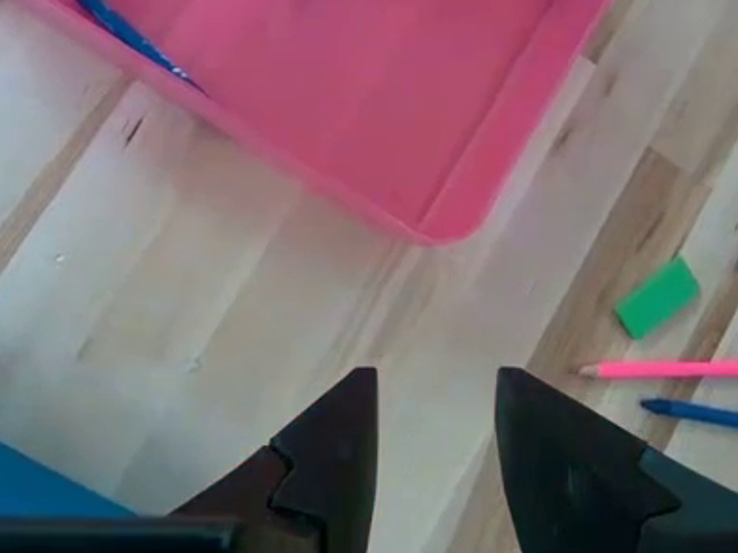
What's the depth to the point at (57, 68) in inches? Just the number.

10.6

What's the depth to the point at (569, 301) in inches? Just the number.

11.8

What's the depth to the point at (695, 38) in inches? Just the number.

12.5

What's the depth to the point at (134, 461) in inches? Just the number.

10.4

